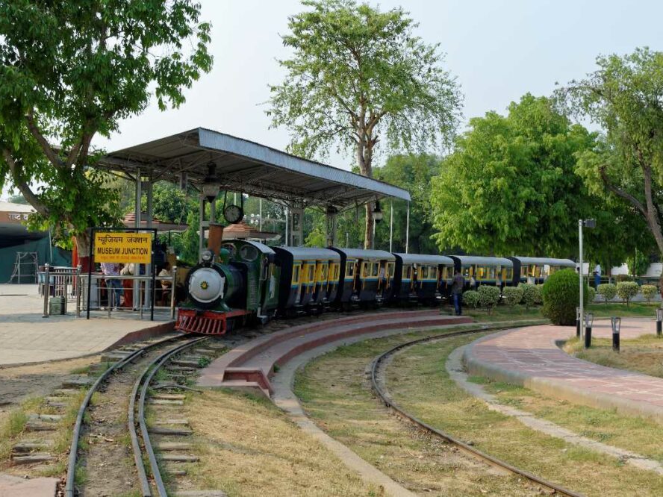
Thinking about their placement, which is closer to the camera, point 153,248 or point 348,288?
point 153,248

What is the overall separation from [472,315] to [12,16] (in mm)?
20428

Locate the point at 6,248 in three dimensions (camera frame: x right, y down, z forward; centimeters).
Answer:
(-1973, -2, 4642)

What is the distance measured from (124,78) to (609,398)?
44.2 ft

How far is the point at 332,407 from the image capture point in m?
12.2

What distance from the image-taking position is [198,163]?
20778 mm

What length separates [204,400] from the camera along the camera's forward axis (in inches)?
411

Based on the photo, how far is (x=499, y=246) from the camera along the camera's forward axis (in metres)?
39.5

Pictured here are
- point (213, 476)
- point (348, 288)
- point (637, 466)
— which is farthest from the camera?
point (348, 288)

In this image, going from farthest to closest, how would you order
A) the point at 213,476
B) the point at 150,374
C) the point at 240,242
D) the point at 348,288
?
the point at 348,288 → the point at 240,242 → the point at 150,374 → the point at 213,476

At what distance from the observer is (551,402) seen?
37.4 feet

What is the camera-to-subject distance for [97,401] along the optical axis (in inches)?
388

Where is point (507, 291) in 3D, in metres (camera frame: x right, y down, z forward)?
(7.68, 1.88, 33.16)

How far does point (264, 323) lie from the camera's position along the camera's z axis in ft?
69.8

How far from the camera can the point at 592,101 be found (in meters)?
29.7

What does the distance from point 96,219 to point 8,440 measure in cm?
1316

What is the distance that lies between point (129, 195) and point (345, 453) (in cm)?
7057

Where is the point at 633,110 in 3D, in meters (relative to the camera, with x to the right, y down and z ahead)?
(11.35, -5.18, 28.46)

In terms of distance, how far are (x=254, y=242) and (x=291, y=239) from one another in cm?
1090

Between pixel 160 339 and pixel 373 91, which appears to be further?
pixel 373 91

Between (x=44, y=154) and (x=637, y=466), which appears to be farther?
(x=44, y=154)

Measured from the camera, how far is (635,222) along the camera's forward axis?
39690 millimetres

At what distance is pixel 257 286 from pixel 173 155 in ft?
14.3
